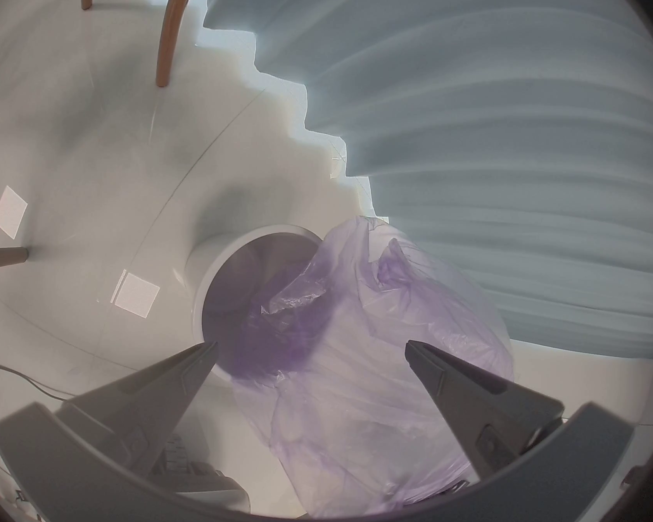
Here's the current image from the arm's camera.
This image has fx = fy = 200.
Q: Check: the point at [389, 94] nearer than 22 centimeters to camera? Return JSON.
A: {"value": false}
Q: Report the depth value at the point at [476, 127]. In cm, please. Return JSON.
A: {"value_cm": 33.0}
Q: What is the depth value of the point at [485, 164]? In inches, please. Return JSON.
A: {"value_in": 13.7}
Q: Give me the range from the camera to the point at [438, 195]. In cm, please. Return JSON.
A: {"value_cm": 56.4}
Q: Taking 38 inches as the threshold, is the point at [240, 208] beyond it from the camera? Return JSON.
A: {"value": false}
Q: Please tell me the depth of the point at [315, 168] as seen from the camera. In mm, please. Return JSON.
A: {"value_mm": 580}
